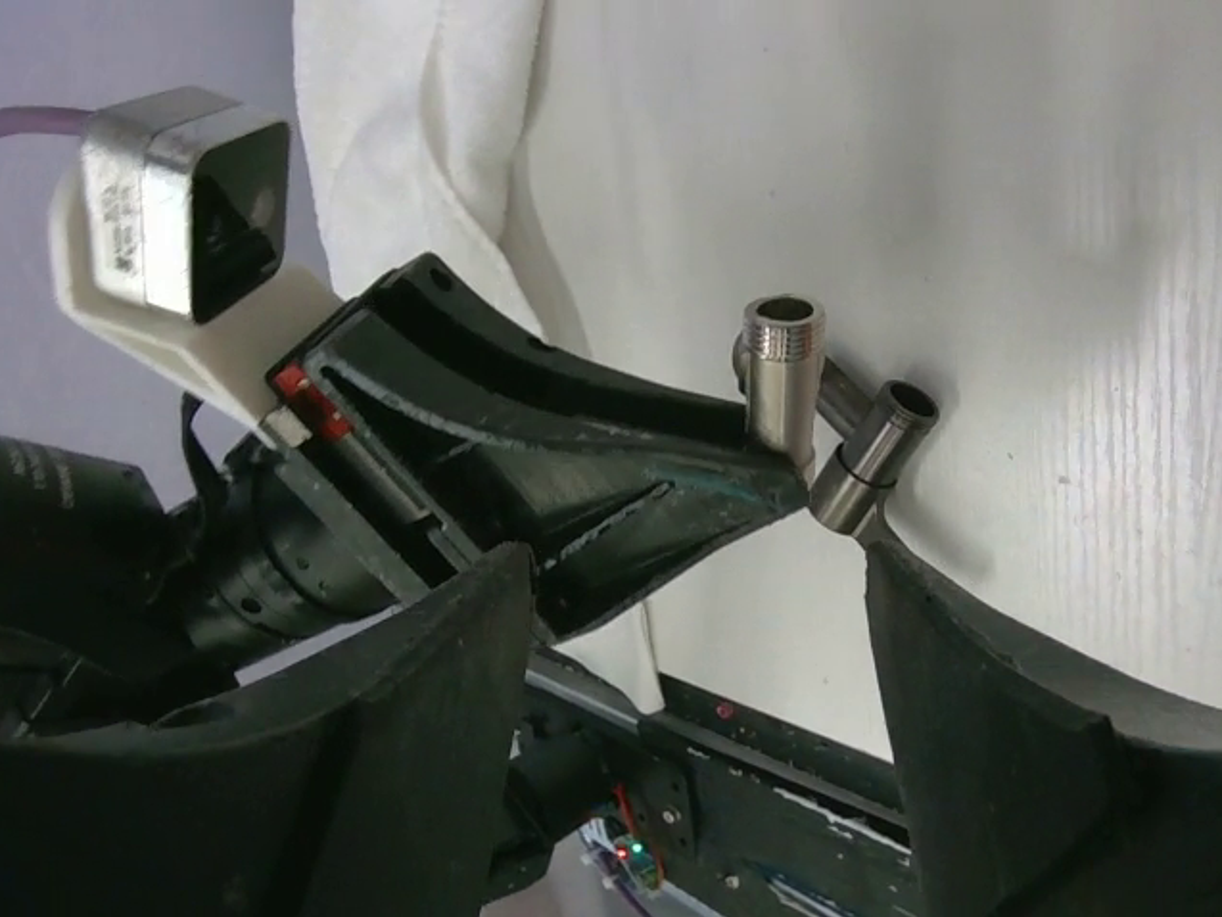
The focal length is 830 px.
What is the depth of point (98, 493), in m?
0.213
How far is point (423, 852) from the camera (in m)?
0.090
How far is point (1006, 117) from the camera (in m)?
0.286
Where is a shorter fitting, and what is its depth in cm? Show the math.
Position in the image: (860, 474)
Edges: (827, 527), (915, 388)
Span in the image = sqrt((915 - 827)**2 + (527 - 388)**2) = 165 px
Real span ~ 6.8 cm
Depth = focal length * real span / span in the image = 830 * 6.8 / 165 = 34.2 cm
